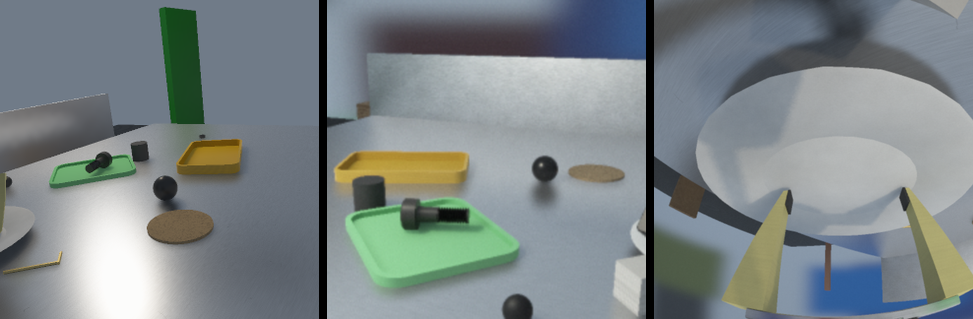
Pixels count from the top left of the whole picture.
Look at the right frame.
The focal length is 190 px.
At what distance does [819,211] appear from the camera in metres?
0.184

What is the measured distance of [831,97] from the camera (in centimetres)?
6.4

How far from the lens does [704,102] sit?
0.283 feet

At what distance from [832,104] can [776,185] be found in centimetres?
9.4

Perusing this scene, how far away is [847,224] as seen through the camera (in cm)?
19.6

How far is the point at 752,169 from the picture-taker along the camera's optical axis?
12.2 cm

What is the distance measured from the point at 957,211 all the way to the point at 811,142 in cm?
22.6

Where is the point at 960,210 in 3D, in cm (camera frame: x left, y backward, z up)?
(-19.2, -18.6, -6.8)

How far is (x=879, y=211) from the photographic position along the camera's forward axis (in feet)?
0.568

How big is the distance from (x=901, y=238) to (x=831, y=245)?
2634 mm

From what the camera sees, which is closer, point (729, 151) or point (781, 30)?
point (781, 30)

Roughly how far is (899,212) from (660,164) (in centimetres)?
290.6

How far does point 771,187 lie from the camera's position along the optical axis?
148mm

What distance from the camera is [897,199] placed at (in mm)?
150

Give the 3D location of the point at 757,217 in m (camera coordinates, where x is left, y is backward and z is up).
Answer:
(0.059, -0.183, -0.060)

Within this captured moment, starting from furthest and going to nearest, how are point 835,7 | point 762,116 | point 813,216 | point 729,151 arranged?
1. point 813,216
2. point 729,151
3. point 762,116
4. point 835,7

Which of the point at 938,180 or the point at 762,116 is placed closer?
the point at 762,116

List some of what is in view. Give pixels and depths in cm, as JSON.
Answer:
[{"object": "plate", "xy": [839, 149], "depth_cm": 10.3}]
